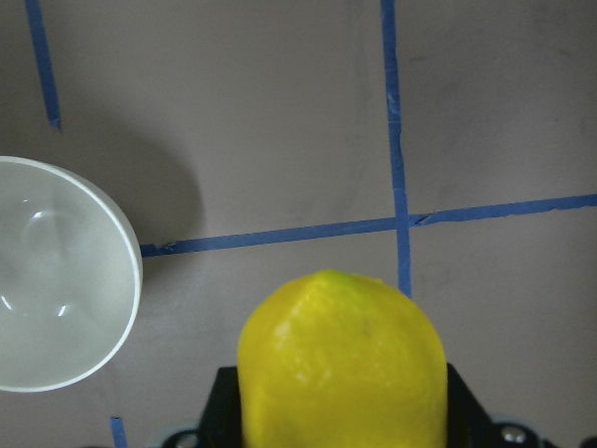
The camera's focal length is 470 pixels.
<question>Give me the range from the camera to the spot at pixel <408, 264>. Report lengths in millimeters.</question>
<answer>373</answer>
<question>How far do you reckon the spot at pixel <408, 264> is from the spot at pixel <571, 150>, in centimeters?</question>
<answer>15.3</answer>
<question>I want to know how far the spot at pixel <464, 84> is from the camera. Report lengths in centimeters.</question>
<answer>34.4</answer>
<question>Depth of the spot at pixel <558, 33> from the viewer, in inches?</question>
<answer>13.4</answer>
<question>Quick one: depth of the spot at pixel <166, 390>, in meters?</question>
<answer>0.387</answer>
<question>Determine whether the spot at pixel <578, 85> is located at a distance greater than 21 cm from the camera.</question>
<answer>Yep</answer>
